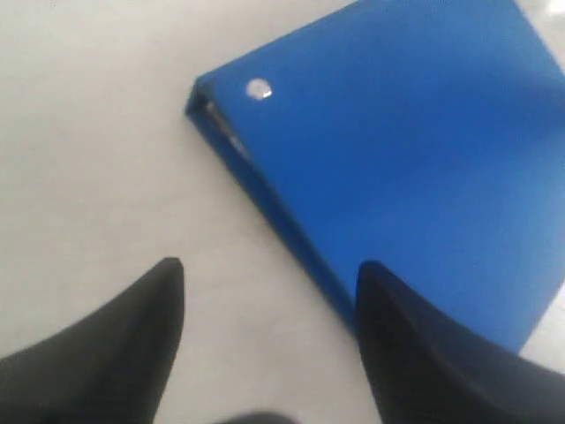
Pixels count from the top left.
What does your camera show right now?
A blue binder-like object lies on a pale surface, with two dark gripper fingers reaching in from the bottom of the view.
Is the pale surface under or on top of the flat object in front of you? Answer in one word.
Under
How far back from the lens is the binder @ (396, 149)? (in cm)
17.5cm.
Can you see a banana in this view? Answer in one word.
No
